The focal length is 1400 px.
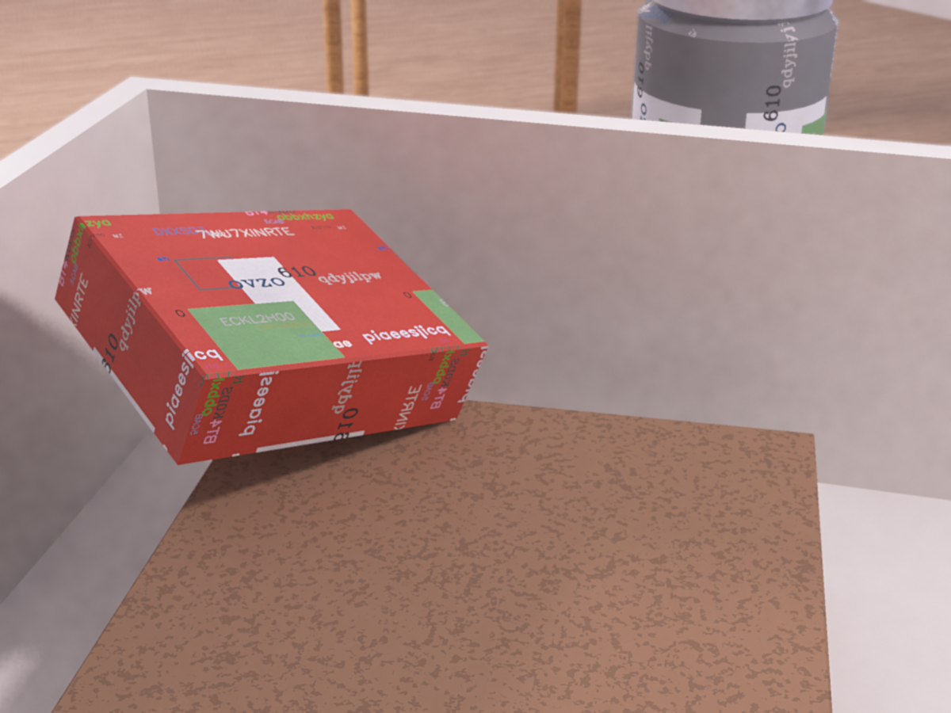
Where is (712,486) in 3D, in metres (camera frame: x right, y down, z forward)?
(0.063, 0.035, 0.375)

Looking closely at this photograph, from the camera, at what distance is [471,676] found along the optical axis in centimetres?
30.8

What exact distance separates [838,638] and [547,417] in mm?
104

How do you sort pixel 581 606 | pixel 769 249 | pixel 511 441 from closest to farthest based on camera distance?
pixel 581 606, pixel 511 441, pixel 769 249

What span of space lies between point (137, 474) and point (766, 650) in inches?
9.36

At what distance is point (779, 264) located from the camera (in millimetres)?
436

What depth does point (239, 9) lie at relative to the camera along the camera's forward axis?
3.538 meters

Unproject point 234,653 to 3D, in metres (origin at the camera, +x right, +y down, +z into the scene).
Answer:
(-0.054, 0.067, 0.314)

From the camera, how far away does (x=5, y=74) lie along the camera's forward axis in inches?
119.83

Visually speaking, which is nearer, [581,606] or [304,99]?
[581,606]

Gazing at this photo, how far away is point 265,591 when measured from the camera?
0.334 meters

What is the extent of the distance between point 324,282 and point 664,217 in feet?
0.380

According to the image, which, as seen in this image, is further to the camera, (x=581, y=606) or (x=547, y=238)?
(x=547, y=238)

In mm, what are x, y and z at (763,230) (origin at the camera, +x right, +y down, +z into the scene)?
(89, -39, 432)

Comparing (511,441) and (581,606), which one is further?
(511,441)

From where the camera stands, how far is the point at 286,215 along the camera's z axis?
41.1 centimetres

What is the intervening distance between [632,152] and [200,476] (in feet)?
0.586

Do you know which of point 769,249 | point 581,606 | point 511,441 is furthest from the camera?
point 769,249

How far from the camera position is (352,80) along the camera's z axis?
3.029 metres

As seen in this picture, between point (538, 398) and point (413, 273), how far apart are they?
8.9cm

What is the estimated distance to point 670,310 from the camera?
452 millimetres

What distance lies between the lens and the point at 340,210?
0.427 m

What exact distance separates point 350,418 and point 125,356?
61mm
